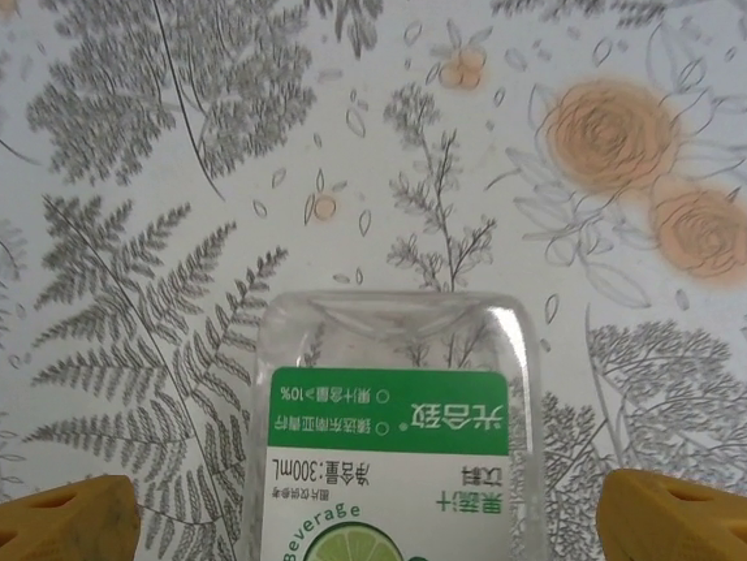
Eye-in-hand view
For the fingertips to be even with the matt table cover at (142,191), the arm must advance 0.11 m.
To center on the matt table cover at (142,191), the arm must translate left.
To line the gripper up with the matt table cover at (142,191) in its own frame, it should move 0.08 m to the left and 0.03 m up.
